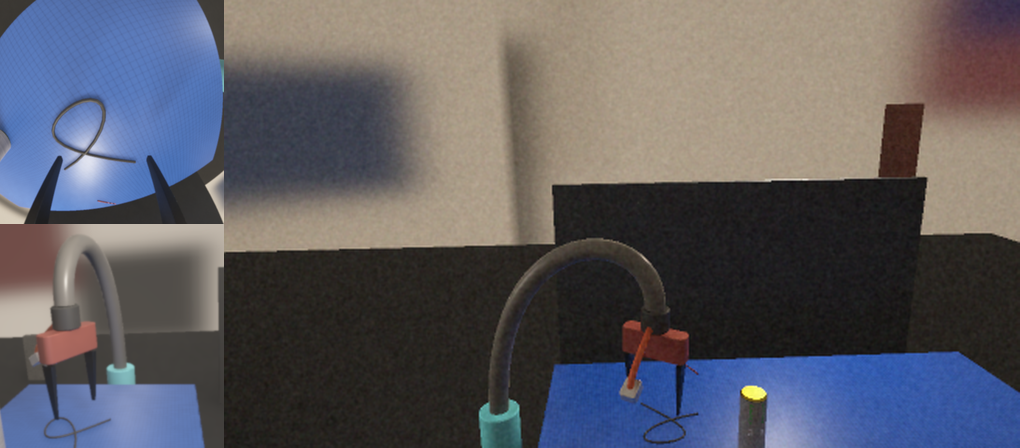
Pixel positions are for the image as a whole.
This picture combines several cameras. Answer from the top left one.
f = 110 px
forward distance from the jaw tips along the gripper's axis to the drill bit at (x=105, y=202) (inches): 1.3
